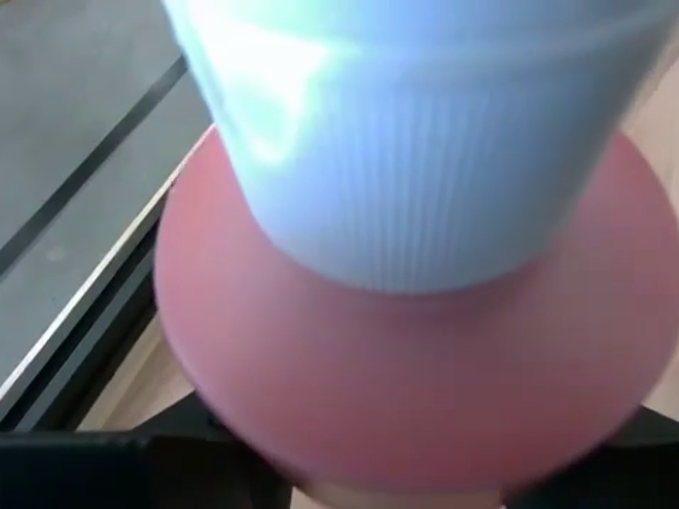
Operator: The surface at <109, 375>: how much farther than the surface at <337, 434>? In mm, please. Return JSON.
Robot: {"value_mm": 127}
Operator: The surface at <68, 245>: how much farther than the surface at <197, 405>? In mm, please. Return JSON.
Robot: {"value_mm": 1267}
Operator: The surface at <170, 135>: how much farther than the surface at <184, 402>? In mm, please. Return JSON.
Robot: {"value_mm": 1463}
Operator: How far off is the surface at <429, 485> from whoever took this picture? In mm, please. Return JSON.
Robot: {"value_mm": 52}
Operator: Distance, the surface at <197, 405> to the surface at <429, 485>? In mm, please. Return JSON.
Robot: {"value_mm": 34}
